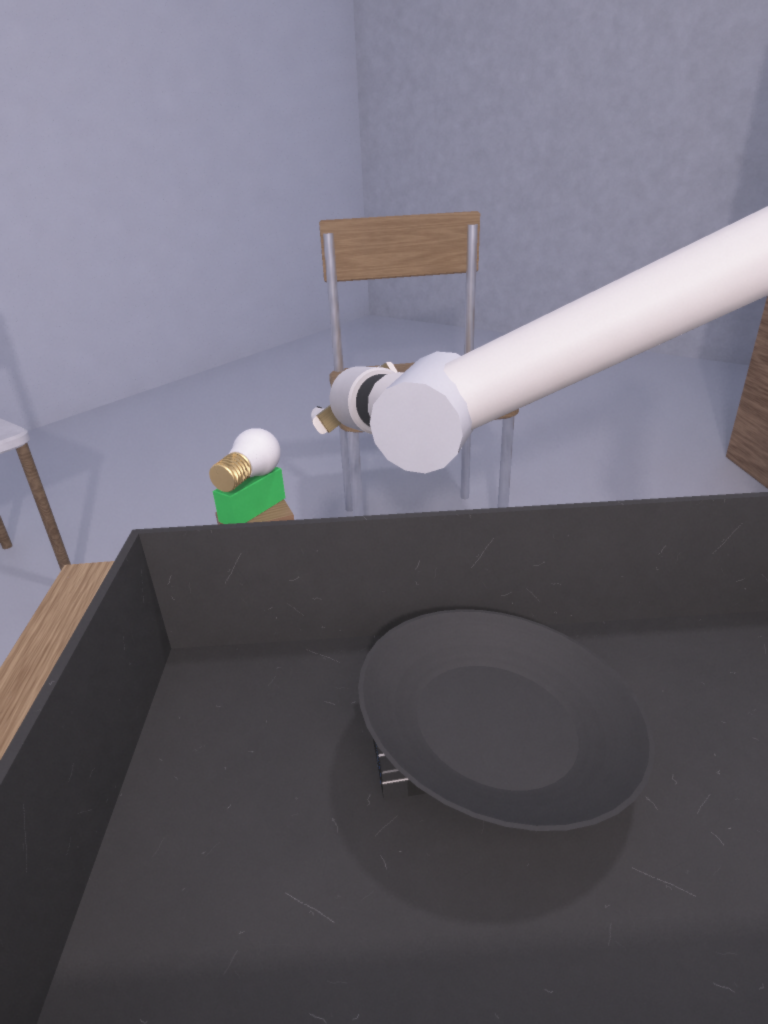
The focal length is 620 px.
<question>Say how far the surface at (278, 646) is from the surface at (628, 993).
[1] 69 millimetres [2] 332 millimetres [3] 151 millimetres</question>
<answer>2</answer>
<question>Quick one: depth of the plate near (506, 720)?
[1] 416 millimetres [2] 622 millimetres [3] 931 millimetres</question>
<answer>1</answer>
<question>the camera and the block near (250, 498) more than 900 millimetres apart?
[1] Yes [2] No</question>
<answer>2</answer>
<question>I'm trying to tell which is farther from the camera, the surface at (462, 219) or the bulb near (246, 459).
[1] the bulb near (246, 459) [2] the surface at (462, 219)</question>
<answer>2</answer>
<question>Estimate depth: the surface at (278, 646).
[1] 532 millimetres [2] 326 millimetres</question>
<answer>1</answer>
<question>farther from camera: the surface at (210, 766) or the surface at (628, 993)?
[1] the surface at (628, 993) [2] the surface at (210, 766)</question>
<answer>2</answer>
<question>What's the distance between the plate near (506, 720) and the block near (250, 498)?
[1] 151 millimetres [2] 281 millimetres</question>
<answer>2</answer>
